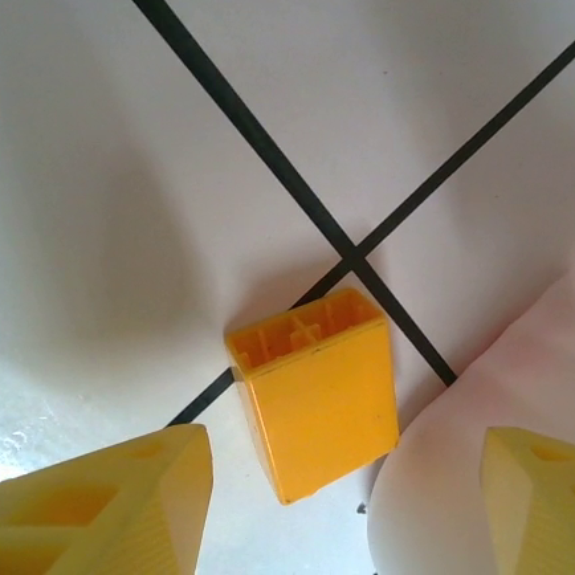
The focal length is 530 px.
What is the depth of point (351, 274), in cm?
11.9
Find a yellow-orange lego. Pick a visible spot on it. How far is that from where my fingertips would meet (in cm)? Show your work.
Where the fingertips would meet: at (345, 451), depth ~ 9.4 cm
Yellow-orange lego: at (312, 366), depth ~ 10.2 cm
Ahead = object depth - fingertip depth = 10.2 - 9.4 = 0.8 cm
Right of the fingertips ~ -0.6 cm
Down from the fingertips ~ -1.4 cm
Distance = sqrt(ahead**2 + right**2 + down**2) = sqrt(0.8**2 + (-0.6)**2 + (-1.4)**2) = 1.7 cm
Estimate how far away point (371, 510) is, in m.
0.146
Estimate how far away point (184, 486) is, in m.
0.079
